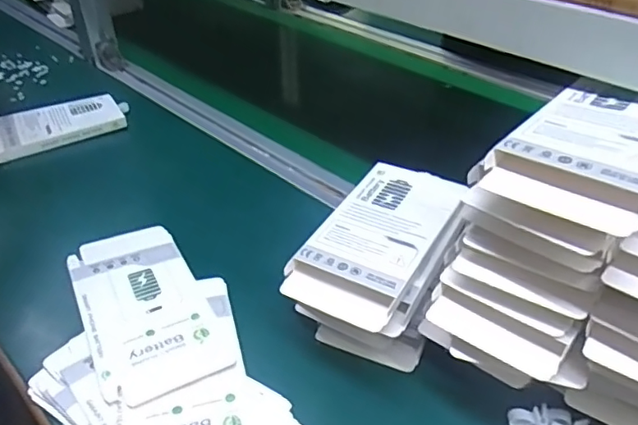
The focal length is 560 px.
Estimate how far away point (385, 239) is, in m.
0.396
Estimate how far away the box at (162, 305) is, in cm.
43.3
